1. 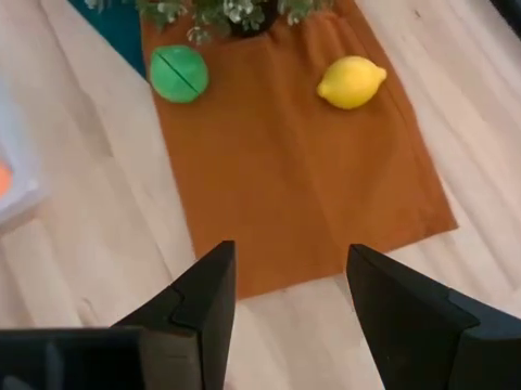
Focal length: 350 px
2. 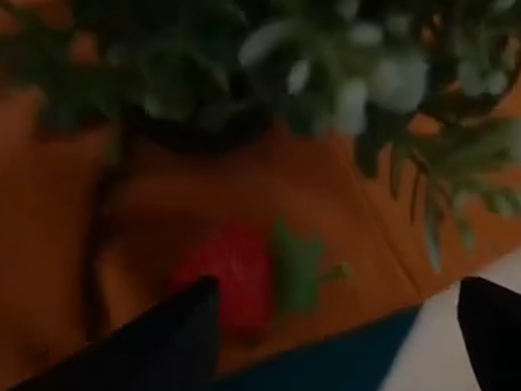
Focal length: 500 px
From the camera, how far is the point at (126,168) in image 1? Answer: 334 millimetres.
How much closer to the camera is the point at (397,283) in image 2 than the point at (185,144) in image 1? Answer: 150 millimetres.
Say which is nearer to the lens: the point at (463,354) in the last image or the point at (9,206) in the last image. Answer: The point at (9,206) in the last image.
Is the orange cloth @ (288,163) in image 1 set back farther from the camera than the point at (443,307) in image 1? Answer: Yes.
